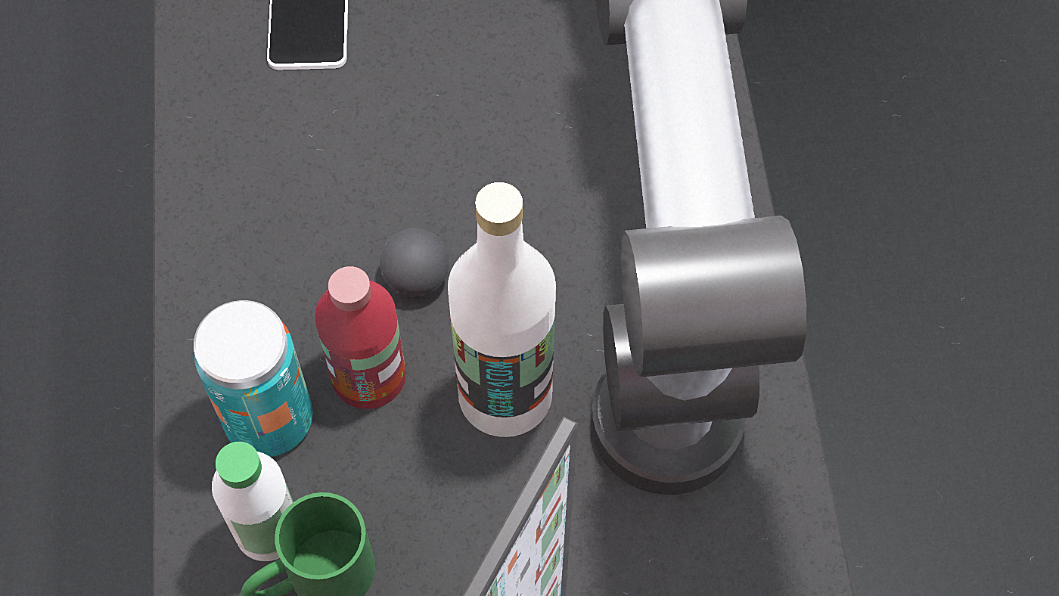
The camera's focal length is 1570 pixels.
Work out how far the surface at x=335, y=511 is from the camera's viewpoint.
Around 1168 millimetres
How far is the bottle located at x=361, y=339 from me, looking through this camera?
Around 1157 millimetres
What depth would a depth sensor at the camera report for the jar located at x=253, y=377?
Around 1113 millimetres
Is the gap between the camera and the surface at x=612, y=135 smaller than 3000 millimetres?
Yes
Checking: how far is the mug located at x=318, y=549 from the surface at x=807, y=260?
Around 1042 millimetres
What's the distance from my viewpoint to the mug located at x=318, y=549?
Around 1201 millimetres
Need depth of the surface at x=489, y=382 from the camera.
Around 1156 millimetres
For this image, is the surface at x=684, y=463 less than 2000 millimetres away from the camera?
Yes
